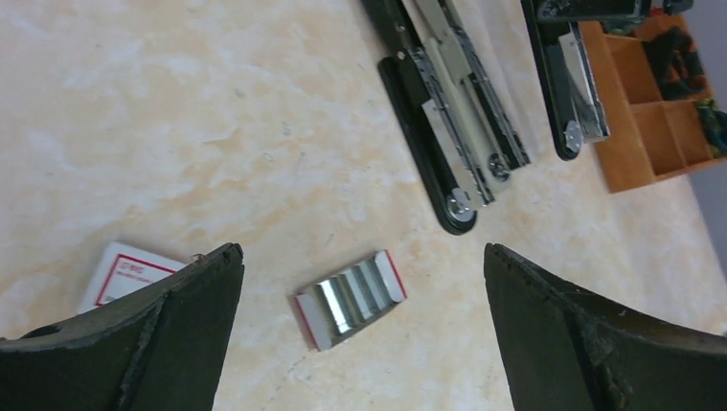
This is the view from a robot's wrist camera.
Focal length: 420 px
| 3D dist pixel <284, 304> to pixel <221, 266> | 140 millimetres. |
| depth order pixel <221, 266> vs pixel <352, 342> - farther | Pixel <352, 342>. |
| pixel <580, 113> camera distance | 349 millimetres. |
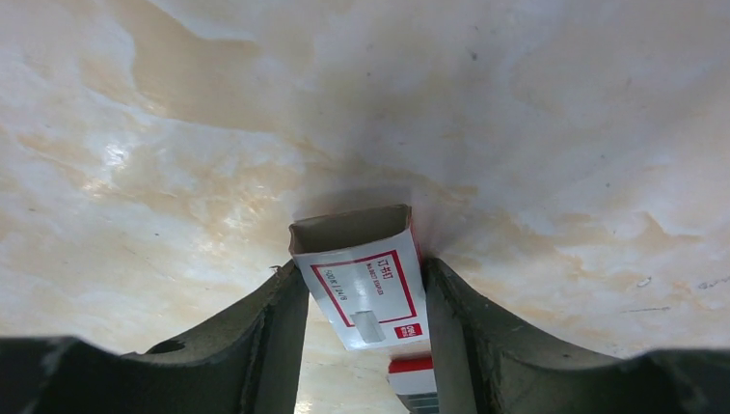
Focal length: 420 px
| 3D dist pixel <67, 186> to pixel <75, 42> | 52 millimetres. |
| depth order pixel <726, 186> vs pixel <75, 42> - farther | Pixel <726, 186>. |
| pixel <629, 36> camera distance | 89 millimetres. |
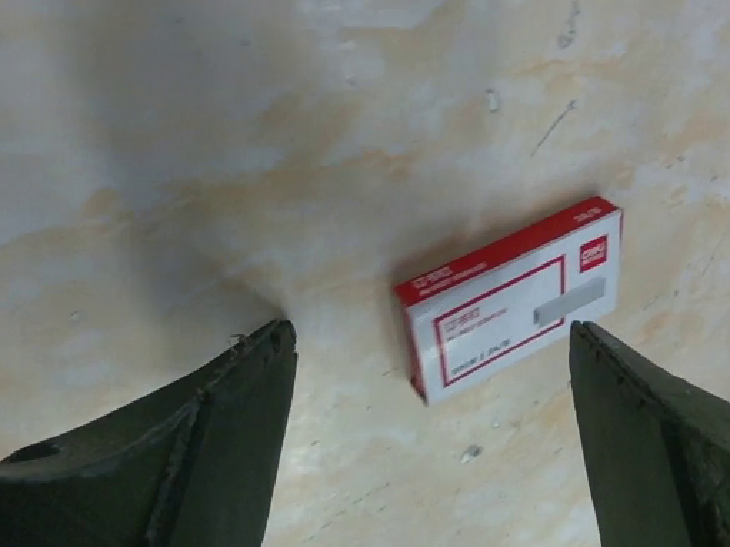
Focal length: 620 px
| 3D dist pixel <723, 219> to pixel <610, 17> | 103 millimetres. |
| depth order pixel <380, 522> vs pixel <487, 312> - farther | Pixel <380, 522>. |
| pixel <356, 239> camera distance | 149 millimetres. |
